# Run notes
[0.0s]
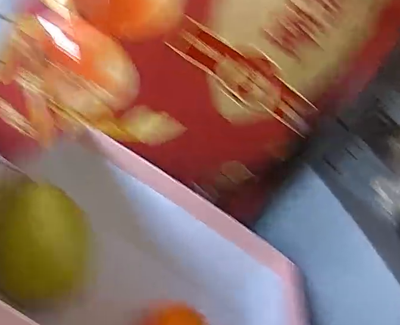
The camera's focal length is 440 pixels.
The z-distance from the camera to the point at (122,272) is 29.6 cm.
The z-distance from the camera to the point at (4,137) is 33.8 cm.
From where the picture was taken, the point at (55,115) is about 32.9 cm away.
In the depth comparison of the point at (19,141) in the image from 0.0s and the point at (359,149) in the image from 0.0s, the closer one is the point at (19,141) in the image from 0.0s.
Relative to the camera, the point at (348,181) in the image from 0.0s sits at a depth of 43.8 cm.
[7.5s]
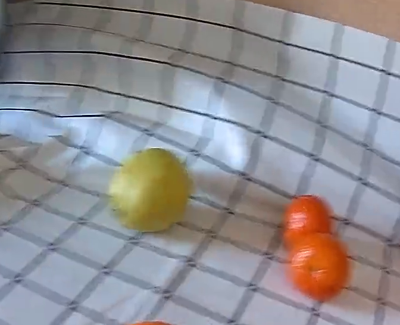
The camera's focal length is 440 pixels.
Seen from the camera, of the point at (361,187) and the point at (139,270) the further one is the point at (361,187).
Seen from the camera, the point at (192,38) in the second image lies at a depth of 43.0 cm.
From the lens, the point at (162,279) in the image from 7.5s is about 29.1 cm away.
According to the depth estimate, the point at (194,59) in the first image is 31.7 cm from the camera.
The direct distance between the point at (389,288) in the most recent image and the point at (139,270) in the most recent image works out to 19.2 cm.
